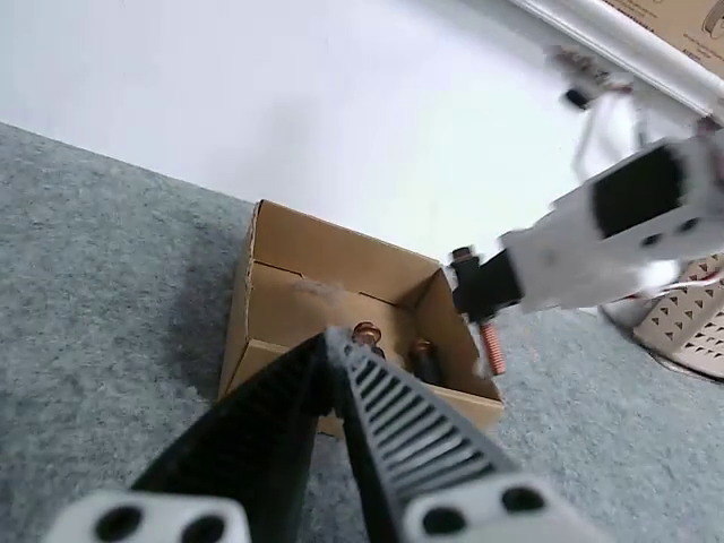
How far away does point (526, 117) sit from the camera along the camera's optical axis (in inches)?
18.30

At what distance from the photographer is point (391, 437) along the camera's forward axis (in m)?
0.094

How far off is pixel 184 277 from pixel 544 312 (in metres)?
0.383

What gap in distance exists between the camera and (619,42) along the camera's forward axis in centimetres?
41.5

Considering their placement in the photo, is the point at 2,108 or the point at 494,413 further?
the point at 2,108

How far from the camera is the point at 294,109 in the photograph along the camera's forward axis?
16.82 inches

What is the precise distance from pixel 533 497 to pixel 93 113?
16.97 inches

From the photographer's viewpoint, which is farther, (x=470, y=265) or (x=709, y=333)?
(x=709, y=333)

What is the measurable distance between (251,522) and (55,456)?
0.174m

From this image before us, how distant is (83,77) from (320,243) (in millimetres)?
220

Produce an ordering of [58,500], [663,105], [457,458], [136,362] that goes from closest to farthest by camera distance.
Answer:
[457,458], [58,500], [136,362], [663,105]

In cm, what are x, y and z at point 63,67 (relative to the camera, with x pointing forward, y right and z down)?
(38.1, -22.2, -15.2)

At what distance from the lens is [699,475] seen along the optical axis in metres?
0.414

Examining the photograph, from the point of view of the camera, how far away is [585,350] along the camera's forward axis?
1.704ft

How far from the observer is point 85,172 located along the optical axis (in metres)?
0.382

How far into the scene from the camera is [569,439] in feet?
1.233

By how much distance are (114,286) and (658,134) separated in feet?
1.609

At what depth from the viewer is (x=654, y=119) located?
18.94 inches

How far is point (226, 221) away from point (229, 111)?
9.0cm

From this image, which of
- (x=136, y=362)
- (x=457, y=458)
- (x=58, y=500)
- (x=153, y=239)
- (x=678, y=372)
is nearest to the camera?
(x=457, y=458)

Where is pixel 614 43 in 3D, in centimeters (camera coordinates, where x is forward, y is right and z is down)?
(41.7, 20.6, -18.5)

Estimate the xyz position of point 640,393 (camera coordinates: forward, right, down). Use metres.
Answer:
(0.493, 0.268, 0.118)

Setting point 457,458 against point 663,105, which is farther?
point 663,105
